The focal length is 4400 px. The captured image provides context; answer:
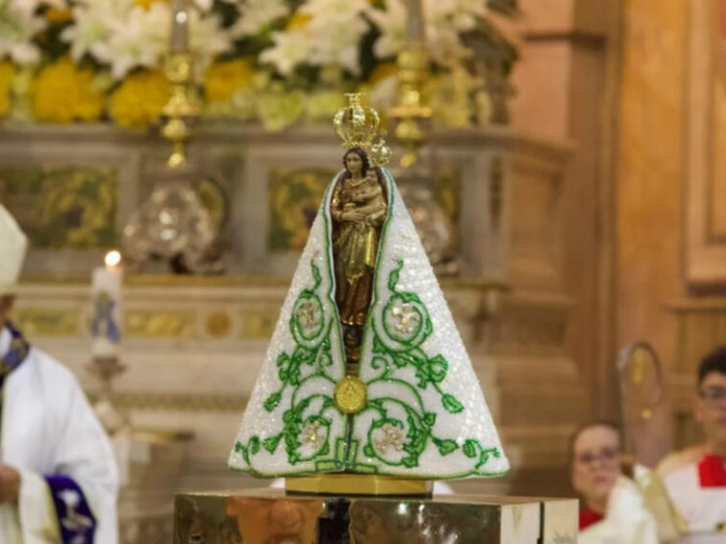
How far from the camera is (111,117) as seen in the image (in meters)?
14.0

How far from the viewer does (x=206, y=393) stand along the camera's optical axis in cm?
1316

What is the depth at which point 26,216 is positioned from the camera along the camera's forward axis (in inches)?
552

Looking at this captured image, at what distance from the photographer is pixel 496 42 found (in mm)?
13856

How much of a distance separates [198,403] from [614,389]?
1.38 m

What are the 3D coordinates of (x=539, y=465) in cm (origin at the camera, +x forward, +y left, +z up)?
(1333, -54, -59)

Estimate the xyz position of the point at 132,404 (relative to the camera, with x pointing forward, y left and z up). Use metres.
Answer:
(13.36, 0.70, -0.40)

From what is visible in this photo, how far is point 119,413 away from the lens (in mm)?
12970

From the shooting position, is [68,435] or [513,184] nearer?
[68,435]

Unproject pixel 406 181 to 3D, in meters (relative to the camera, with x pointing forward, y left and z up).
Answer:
(12.93, -0.13, 0.27)

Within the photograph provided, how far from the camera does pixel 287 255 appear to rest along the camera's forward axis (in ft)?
44.5

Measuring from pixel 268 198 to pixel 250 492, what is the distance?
6.44 m

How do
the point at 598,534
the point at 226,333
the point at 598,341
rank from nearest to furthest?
the point at 598,534, the point at 226,333, the point at 598,341

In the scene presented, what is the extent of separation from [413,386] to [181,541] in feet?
1.55

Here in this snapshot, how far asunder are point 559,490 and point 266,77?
1637 millimetres

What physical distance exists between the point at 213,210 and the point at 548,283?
1.25 meters

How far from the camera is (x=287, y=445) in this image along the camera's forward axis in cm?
715

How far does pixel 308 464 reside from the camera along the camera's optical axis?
7083 millimetres

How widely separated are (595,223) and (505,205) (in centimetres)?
249

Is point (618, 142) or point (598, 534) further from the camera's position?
point (618, 142)

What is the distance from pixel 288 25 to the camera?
44.7 ft

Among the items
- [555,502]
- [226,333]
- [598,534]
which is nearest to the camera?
[555,502]

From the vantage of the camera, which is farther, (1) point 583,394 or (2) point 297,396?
(1) point 583,394
